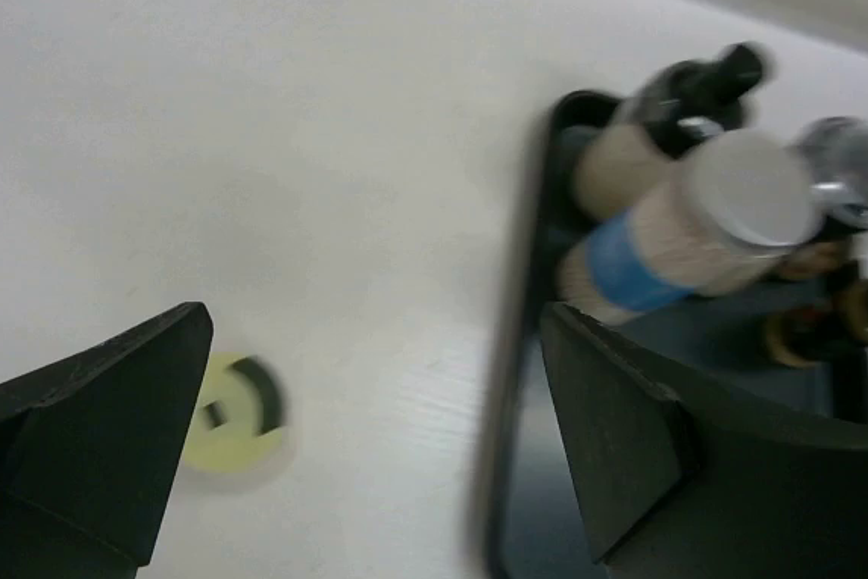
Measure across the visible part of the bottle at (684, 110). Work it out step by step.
True span ~ 13.9 cm
Edge pixels: (573, 190), (761, 56)
Apparent span = sqrt((761 - 573)**2 + (190 - 56)**2) = 231 px
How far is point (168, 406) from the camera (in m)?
0.124
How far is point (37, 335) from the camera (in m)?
0.329
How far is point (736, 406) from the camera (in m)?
0.079
